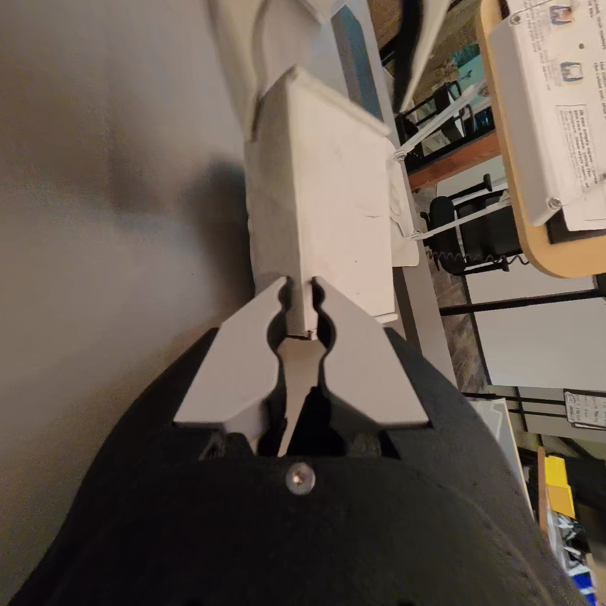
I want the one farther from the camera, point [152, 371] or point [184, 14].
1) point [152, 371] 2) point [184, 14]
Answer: 2) point [184, 14]
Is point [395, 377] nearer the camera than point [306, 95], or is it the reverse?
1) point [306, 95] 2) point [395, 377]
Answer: 2) point [395, 377]
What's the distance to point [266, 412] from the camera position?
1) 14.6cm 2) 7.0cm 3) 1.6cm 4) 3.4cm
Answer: 2) 7.0cm
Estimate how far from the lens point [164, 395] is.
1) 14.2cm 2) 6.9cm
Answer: 2) 6.9cm
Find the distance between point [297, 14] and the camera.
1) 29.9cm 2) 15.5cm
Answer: 1) 29.9cm
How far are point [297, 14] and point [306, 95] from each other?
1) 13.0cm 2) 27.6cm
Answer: 2) 27.6cm
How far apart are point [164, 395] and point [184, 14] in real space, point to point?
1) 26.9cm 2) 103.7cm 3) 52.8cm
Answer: 1) 26.9cm
